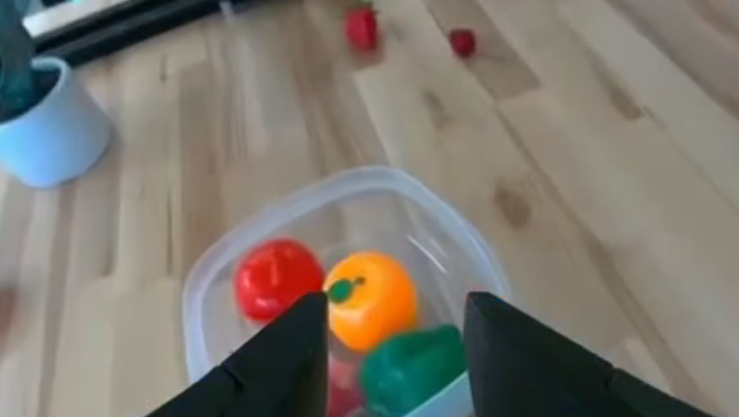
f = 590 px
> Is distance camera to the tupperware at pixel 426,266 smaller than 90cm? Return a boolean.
True
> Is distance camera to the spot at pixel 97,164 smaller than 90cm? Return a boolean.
True
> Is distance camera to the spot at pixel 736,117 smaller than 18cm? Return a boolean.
False
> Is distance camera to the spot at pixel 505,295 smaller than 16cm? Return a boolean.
False
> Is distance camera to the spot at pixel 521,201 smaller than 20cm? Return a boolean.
False
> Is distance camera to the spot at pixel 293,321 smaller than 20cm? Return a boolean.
True
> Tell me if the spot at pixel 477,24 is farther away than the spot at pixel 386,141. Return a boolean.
True
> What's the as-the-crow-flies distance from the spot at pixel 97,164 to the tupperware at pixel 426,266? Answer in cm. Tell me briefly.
Looks like 34cm.
